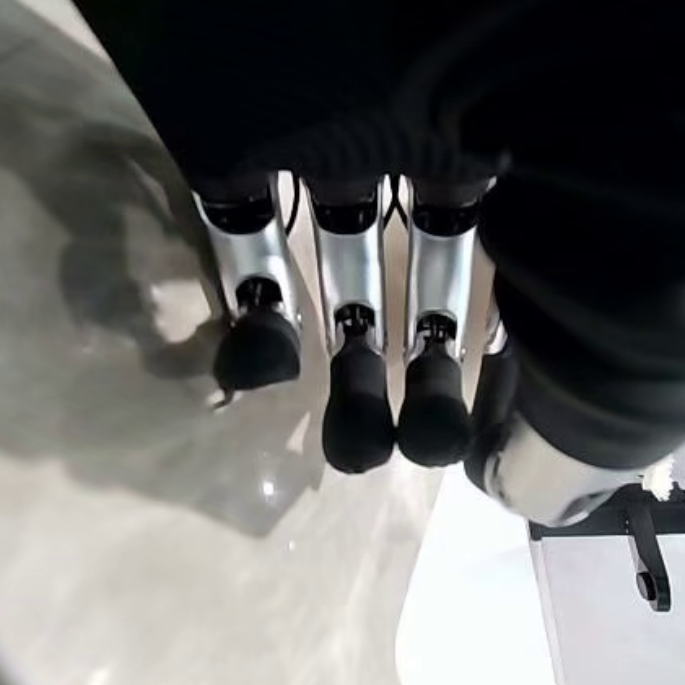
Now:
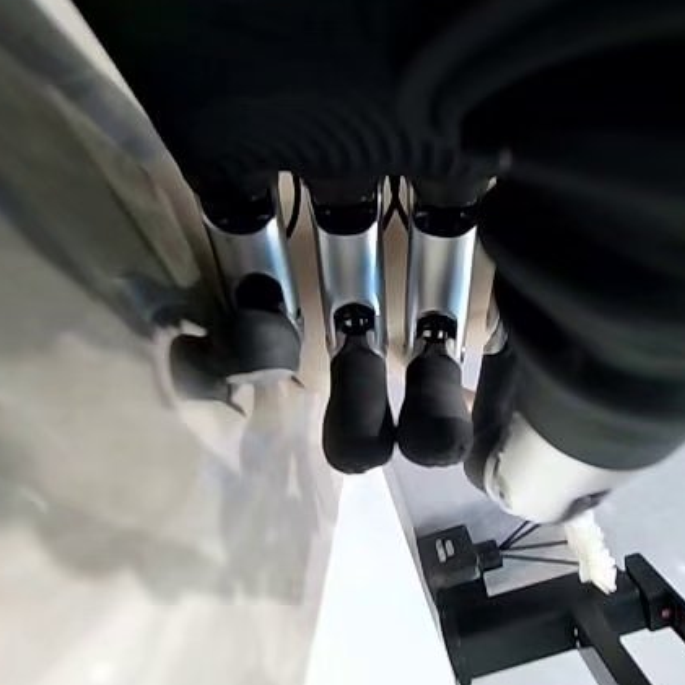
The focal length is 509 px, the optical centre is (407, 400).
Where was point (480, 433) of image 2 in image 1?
on the gripper
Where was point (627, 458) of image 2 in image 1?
on the gripper
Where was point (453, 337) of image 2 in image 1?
on the gripper
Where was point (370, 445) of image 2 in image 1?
on the gripper
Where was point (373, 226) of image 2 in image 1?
on the gripper
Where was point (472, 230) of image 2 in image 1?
on the gripper
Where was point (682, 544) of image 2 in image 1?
out of view
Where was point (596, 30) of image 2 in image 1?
on the gripper
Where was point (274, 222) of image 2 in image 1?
on the gripper
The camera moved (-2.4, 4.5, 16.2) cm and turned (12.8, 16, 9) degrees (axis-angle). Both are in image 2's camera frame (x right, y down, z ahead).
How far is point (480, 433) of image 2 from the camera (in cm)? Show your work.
Same point in image 1: it moves with the camera, so can't triangulate
Estimated depth: about 12.2 cm
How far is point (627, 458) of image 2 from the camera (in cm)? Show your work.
Same point in image 1: it moves with the camera, so can't triangulate
Estimated depth: about 8.0 cm
